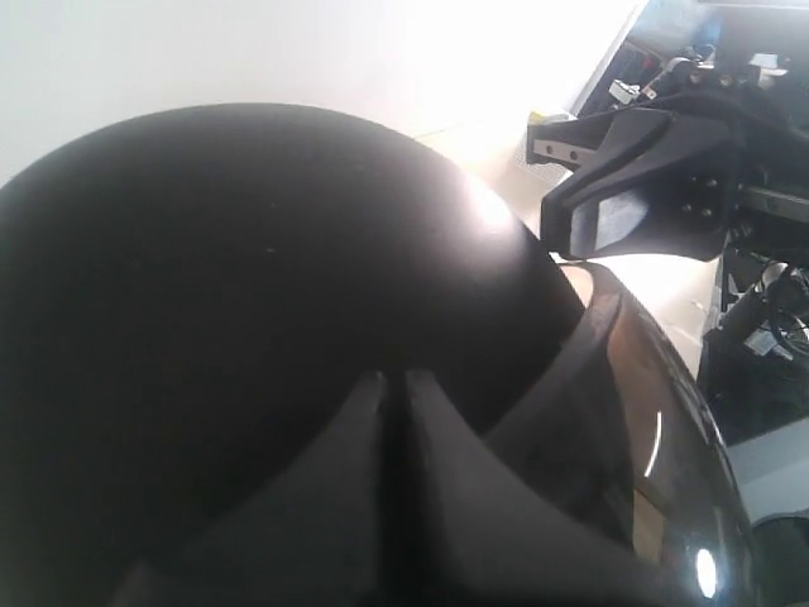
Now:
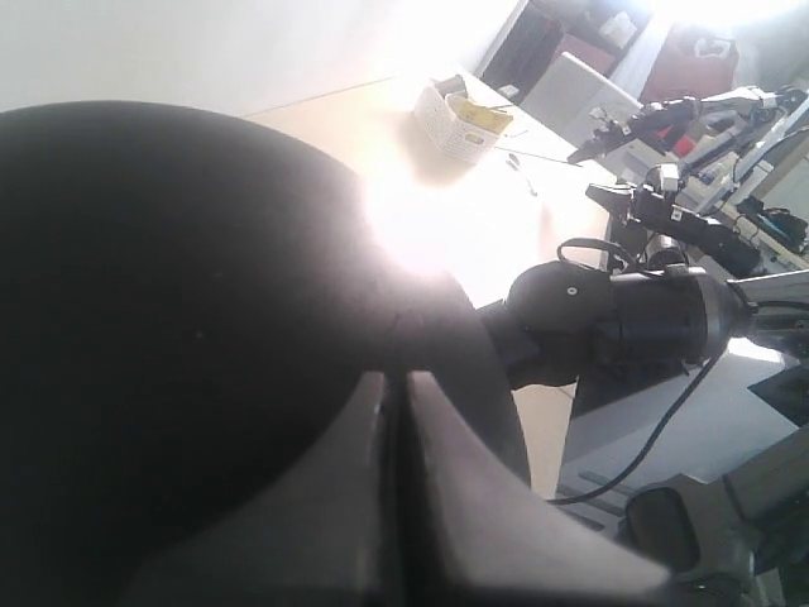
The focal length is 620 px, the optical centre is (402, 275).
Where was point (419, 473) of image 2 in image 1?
on the gripper
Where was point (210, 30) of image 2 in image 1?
[316, 80]
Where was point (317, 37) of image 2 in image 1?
[414, 83]
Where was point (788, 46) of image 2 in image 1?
out of view
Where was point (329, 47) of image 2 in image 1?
[424, 92]
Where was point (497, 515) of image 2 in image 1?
on the gripper
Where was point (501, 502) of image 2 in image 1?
on the gripper
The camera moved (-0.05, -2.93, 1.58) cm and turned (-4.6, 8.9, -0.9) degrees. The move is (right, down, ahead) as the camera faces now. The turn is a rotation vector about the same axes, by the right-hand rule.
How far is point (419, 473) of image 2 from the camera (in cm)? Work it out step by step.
In image 1: it moves with the camera, so can't triangulate
Depth by eye ≈ 8.7 cm
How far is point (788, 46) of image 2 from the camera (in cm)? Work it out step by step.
In image 1: out of view, so can't triangulate
Depth by eye ≈ 325.4 cm
